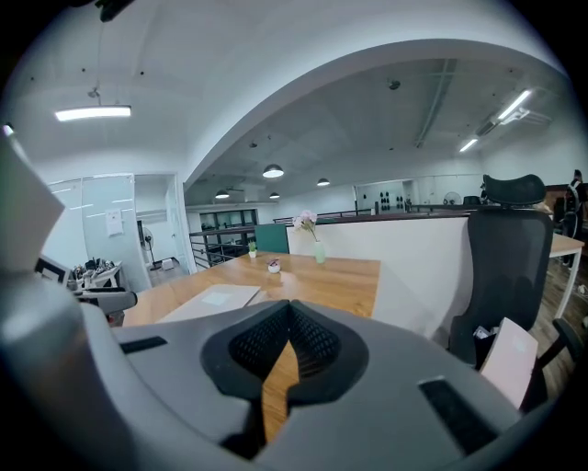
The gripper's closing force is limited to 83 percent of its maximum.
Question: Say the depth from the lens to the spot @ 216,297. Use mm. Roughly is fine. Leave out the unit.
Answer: 382

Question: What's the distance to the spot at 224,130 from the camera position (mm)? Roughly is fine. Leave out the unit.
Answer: 1396

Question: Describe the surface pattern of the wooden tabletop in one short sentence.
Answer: The tabletop has a brown wood-grain pattern.

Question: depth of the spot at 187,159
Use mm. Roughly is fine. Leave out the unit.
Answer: 2360

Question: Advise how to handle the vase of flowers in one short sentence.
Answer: Grip the vase gently by its body and keep it upright so the flowers don't fall out.

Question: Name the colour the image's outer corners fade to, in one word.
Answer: Black

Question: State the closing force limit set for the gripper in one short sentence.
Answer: The closing force limit is 83 percent of the maximum.

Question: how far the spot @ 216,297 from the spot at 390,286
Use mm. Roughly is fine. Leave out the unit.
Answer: 822

